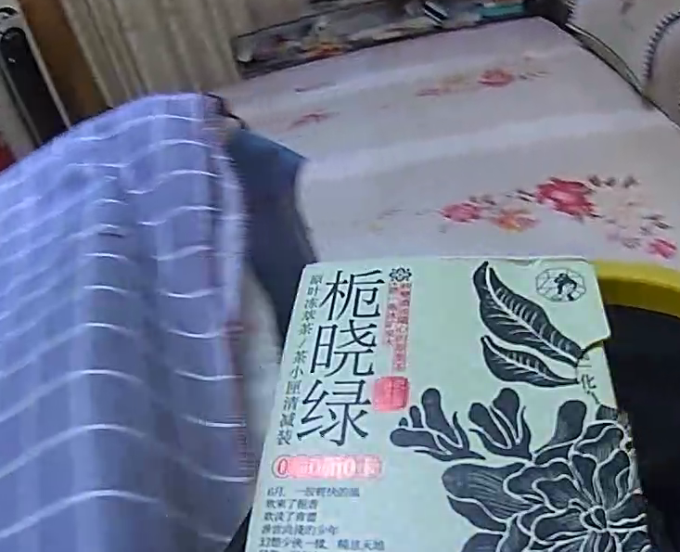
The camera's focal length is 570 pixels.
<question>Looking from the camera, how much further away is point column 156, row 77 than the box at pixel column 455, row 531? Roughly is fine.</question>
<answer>about 2589 mm</answer>
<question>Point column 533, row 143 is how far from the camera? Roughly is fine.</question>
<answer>about 1306 mm</answer>
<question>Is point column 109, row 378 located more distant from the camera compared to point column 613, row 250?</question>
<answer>no</answer>
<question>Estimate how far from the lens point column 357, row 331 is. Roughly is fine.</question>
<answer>about 118 mm</answer>
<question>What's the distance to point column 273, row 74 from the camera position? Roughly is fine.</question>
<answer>about 2337 mm</answer>
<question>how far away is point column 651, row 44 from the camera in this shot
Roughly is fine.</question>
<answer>about 1205 mm</answer>
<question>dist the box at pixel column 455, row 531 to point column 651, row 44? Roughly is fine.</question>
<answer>about 1488 mm</answer>
